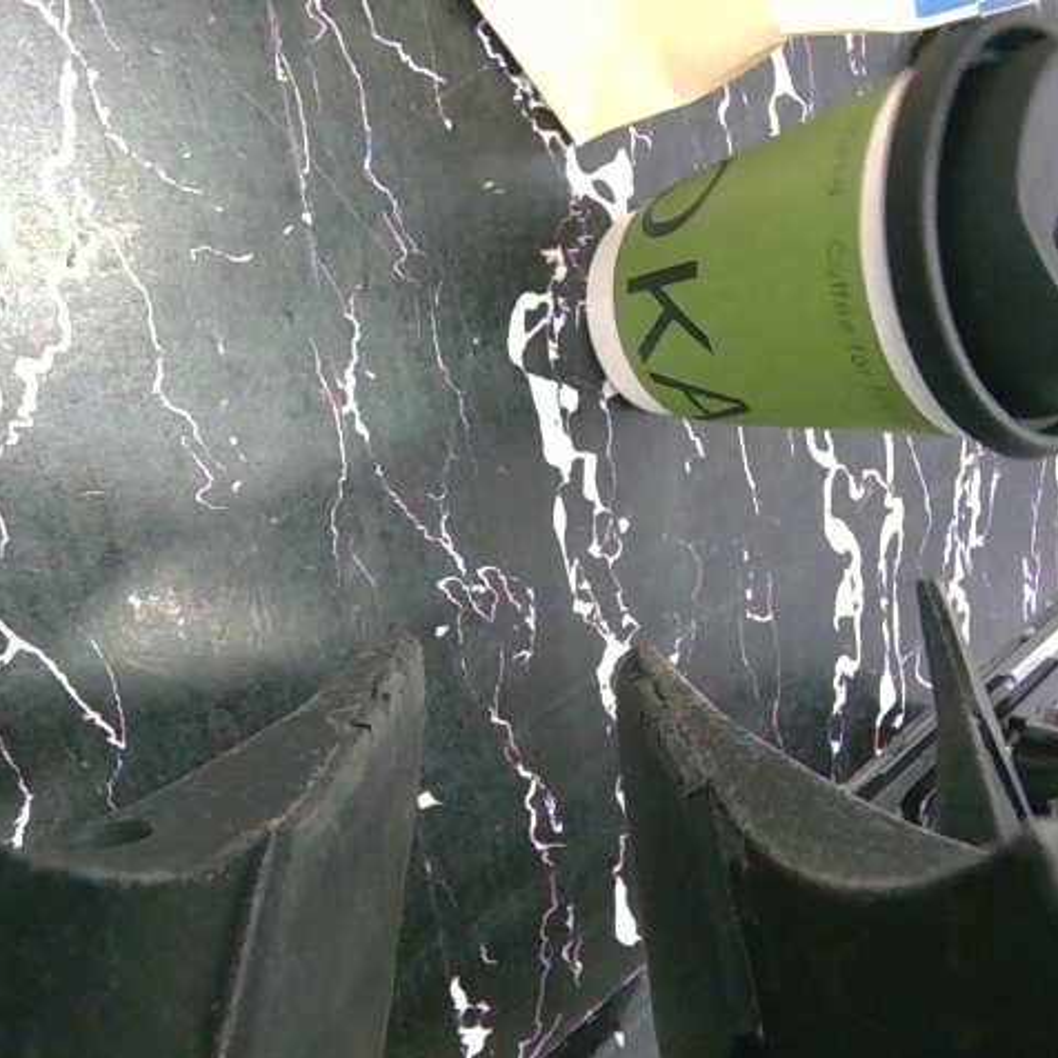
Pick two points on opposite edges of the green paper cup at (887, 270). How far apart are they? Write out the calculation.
True size ≈ 7.1 cm
Endpoints: (870, 427), (910, 72)
Size in pixels = √((910 − 870)² + (427 − 72)²) = 357 px
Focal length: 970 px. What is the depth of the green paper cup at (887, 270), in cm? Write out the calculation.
Distance = focal length × true size / size in pixels = 970 × 7.1 / 357 = 19.3 cm
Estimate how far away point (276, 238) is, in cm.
20.1
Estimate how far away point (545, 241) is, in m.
0.26
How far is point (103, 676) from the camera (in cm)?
18.4
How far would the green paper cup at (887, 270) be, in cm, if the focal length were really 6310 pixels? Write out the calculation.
Distance = focal length × true size / size in pixels = 6310 × 7.1 / 357 = 125.5 cm
